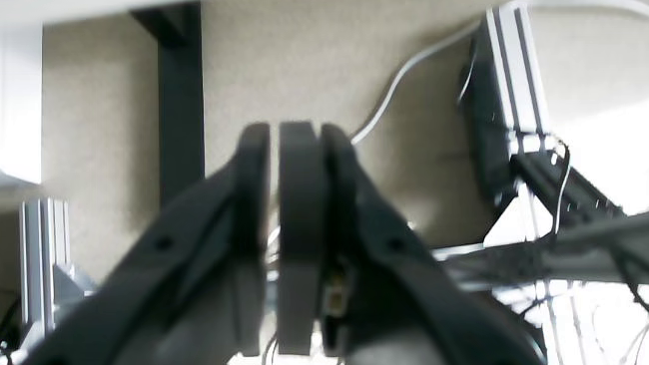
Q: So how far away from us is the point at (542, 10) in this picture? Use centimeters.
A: About 89.9cm.
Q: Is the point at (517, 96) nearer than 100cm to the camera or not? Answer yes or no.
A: Yes.
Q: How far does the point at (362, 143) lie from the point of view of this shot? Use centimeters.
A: About 91.5cm.
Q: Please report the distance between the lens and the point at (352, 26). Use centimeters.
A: About 95.0cm.
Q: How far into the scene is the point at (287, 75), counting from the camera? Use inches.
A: About 37.6in.
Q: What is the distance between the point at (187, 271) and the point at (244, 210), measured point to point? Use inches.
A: About 0.7in.
